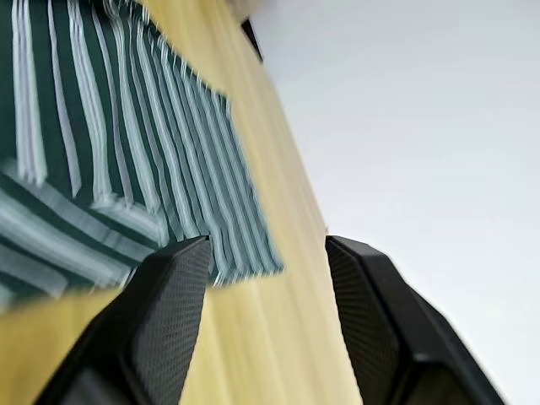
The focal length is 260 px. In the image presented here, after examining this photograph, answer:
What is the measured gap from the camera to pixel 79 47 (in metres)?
0.180

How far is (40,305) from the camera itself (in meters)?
0.116

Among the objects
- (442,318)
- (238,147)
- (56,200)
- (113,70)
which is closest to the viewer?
(442,318)

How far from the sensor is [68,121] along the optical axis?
0.151 metres

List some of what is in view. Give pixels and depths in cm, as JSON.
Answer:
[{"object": "shirt", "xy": [101, 170], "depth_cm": 15.8}]

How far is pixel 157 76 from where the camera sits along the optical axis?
26.4 centimetres

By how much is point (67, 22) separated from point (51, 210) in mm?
149

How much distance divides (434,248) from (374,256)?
639mm

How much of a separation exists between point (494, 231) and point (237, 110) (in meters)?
0.610

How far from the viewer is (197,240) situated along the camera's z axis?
9.3 centimetres

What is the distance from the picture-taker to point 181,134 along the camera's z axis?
26.6 centimetres

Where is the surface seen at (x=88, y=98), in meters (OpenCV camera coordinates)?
(-0.119, -0.080, 0.169)

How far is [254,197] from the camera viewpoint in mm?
372

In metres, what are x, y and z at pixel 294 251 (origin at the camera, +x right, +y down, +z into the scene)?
(0.043, 0.053, 0.421)

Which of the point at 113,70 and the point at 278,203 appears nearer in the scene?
the point at 113,70

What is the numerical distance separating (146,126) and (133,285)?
0.630 ft

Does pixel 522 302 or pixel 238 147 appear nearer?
pixel 238 147

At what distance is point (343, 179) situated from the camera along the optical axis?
71.3 cm
